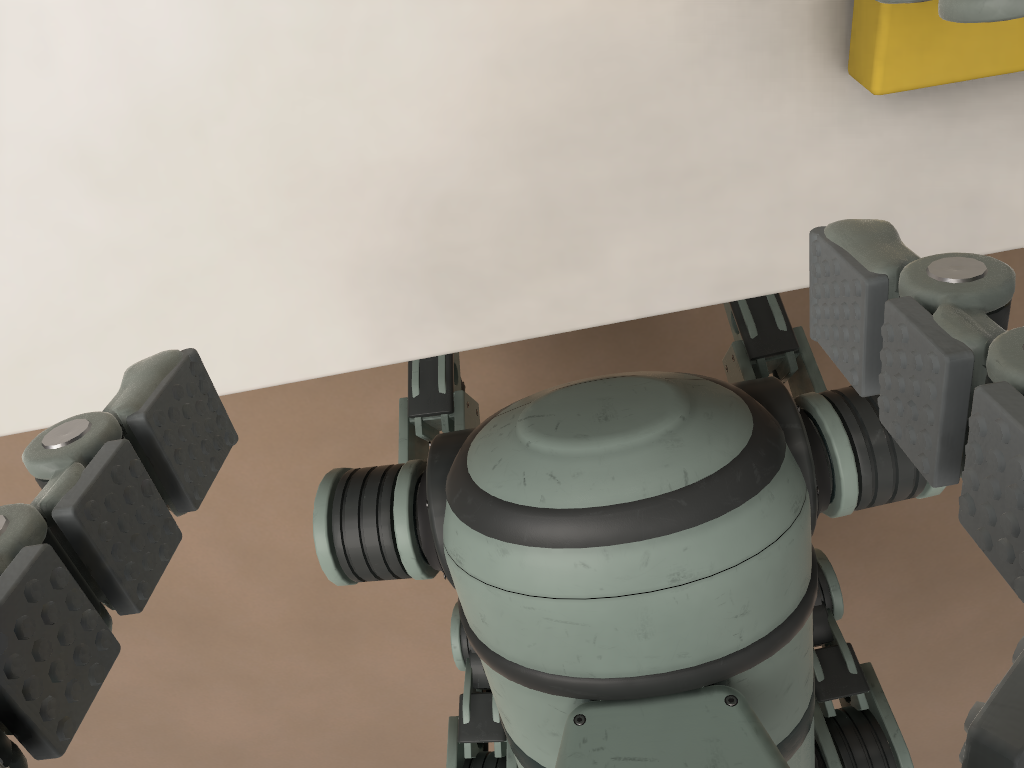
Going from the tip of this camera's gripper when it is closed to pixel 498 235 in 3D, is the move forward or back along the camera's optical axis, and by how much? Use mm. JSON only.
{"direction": "forward", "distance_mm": 63}

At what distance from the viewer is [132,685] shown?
1459 mm

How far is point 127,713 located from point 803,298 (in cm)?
145.0

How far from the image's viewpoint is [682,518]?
17.72 inches

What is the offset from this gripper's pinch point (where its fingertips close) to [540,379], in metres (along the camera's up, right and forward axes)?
(-0.002, 0.043, 0.951)

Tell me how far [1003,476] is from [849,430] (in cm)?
46.6

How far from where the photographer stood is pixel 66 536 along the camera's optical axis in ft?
0.366

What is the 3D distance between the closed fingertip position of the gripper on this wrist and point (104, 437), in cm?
7.1

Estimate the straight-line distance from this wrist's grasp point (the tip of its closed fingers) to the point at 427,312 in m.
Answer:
0.080

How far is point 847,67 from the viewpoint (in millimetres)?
189

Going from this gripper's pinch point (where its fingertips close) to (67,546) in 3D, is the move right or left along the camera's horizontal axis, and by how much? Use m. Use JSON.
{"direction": "left", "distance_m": 0.064}

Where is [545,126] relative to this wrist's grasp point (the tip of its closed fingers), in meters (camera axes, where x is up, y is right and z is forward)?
(0.057, 0.010, 0.048)

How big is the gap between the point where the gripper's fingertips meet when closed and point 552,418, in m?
0.357

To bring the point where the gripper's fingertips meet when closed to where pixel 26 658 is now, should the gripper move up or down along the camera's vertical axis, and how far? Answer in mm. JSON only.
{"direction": "down", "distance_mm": 43}

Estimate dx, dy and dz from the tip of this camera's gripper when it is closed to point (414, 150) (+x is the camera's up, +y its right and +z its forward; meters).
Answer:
(0.052, -0.024, 0.051)

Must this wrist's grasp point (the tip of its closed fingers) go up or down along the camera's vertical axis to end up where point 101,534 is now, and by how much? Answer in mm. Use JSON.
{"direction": "down", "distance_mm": 31}

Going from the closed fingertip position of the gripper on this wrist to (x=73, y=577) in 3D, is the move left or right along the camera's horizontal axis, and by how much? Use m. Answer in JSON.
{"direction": "left", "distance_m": 0.063}

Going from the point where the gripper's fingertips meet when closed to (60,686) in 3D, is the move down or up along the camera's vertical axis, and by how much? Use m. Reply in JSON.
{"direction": "down", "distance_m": 0.048}

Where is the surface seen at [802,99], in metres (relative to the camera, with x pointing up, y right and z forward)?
(0.071, 0.073, 0.193)

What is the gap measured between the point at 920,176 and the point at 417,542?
1.421 ft
